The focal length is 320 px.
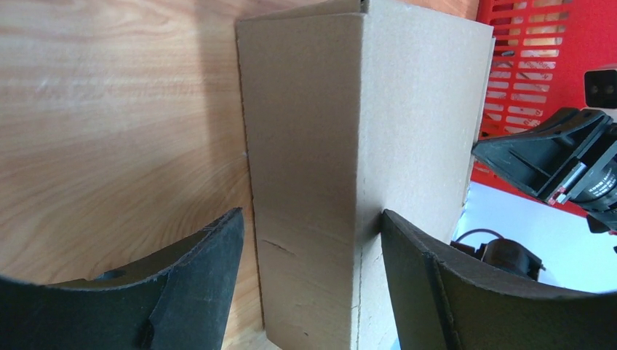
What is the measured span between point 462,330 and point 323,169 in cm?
7.3

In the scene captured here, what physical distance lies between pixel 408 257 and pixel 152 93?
0.351 ft

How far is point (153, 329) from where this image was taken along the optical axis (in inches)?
2.61

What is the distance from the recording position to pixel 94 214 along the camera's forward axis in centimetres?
10.5

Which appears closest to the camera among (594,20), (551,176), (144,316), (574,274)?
(144,316)

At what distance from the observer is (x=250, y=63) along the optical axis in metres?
0.131

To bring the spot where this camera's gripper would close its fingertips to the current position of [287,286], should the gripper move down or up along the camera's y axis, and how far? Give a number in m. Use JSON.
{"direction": "down", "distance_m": 0.040}

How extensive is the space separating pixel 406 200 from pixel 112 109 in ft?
0.466

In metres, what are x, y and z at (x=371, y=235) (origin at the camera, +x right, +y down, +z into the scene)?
(0.026, 0.026, 0.141)

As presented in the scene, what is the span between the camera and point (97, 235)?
107 mm

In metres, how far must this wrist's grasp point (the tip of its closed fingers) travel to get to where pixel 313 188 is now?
0.022

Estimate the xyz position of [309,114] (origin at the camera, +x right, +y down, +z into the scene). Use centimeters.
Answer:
(-0.2, -2.4, 12.0)

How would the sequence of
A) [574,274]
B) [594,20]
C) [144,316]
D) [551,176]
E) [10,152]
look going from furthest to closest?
[574,274] > [594,20] > [551,176] > [10,152] > [144,316]

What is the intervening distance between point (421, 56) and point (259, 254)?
5.13 inches

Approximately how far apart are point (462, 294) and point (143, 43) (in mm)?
122

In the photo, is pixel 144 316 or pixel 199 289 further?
pixel 199 289

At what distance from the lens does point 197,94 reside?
0.416 feet

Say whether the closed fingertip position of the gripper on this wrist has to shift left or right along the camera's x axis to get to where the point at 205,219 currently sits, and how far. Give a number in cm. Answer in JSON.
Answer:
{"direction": "left", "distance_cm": 4.8}

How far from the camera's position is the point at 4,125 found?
8.3cm

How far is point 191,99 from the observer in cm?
12.5

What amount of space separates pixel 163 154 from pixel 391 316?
0.530 ft

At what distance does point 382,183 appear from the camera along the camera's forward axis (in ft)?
0.455

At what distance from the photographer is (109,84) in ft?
0.330

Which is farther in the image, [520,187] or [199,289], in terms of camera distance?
[520,187]

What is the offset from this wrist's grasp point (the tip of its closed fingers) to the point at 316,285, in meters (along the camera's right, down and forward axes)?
(0.002, 0.035, 0.003)

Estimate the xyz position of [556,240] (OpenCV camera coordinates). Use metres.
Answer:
(0.548, 0.142, 0.703)

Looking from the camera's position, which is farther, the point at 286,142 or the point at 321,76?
the point at 286,142
